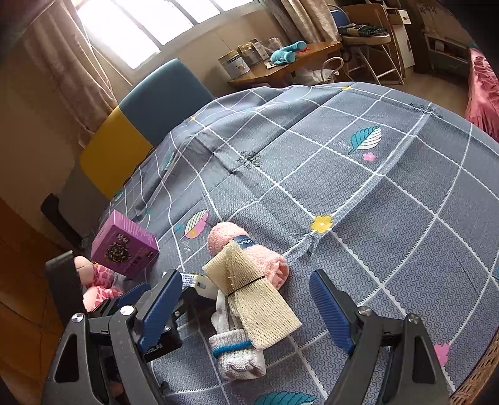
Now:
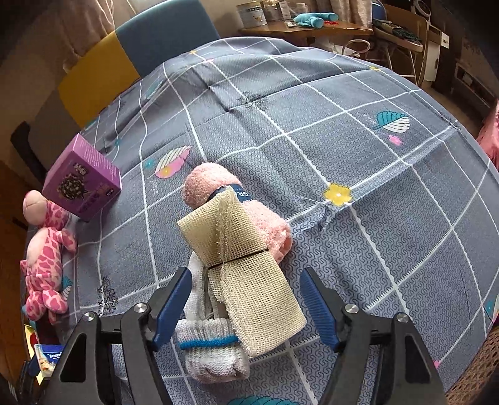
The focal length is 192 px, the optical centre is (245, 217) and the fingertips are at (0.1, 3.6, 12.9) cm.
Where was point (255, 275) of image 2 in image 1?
[256, 294]
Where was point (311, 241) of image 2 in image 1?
[304, 265]
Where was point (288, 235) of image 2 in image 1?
[283, 264]
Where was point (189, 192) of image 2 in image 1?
[211, 247]
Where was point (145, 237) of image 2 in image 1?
[184, 285]
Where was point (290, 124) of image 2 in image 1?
[280, 174]
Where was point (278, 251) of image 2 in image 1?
[277, 277]
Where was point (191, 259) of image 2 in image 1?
[218, 294]
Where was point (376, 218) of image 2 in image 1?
[356, 234]
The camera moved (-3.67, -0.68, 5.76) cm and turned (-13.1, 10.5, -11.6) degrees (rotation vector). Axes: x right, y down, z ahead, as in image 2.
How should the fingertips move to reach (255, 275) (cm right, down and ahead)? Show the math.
Match in image 1: (256, 294)
Lens distortion: small
Corrected for the turn = (256, 294) rotated by (13.1, -10.5, 11.6) degrees = (210, 244)
Parallax in x = 210 - 255 = -45 px
Pixels from centre = 210 - 245 = -35 px
Depth = (focal length * move right - pixels from centre * move ahead) / parallax = (192 * (-3.67) - (-35) * 5.76) / (-45) = (-704.64 - (-201.6)) / (-45) = -503.04 / (-45) = 11.2 cm
Right of the camera = (x - centre x) * depth / focal length = (255 - 245) * 11.2 / 192 = 0.6 cm
Down from the camera = (y - centre y) * depth / focal length = (275 - 217) * 11.2 / 192 = 3.4 cm
From the fingertips = (right, down, depth) - fingertips = (0.6, 3.4, 11.2) - (0.1, 3.6, 12.9) = (0.5, -0.2, -1.7) cm
Between the fingers? yes
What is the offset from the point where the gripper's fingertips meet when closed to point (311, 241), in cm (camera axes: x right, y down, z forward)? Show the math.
Match in image 1: (304, 265)
Lens distortion: small
Corrected for the turn = (304, 265) rotated by (13.1, -10.5, 11.6) degrees = (260, 226)
Parallax in x = 260 - 311 = -51 px
Pixels from centre = 260 - 245 = 15 px
Depth = (focal length * move right - pixels from centre * move ahead) / parallax = (192 * (-3.67) - 15 * 5.76) / (-51) = (-704.64 - 86.4) / (-51) = -791.04 / (-51) = 15.5 cm
Right of the camera ≈ 5.6 cm
Down from the camera ≈ 2.0 cm
From the fingertips = (right, down, depth) - fingertips = (5.6, 2.0, 15.5) - (0.1, 3.6, 12.9) = (5.5, -1.6, 2.6) cm
Between the fingers? no
